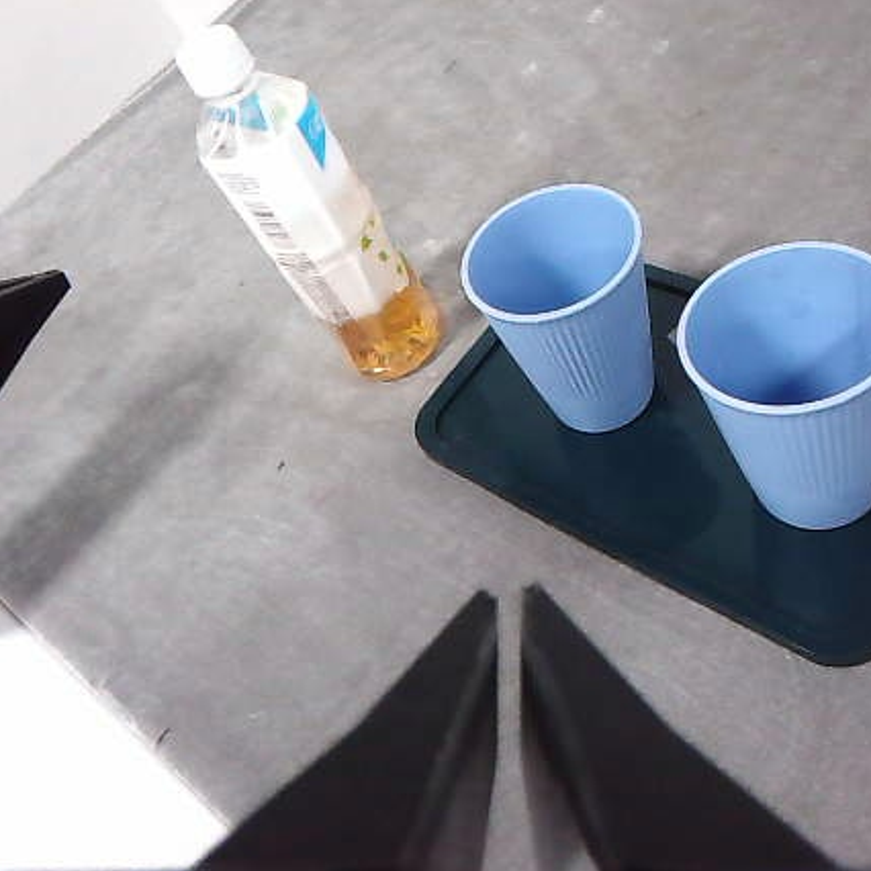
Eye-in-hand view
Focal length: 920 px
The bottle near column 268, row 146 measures 2.3 inches across.
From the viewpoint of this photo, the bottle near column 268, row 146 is 16.8 inches away.
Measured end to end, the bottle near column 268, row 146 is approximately 8.2 inches.
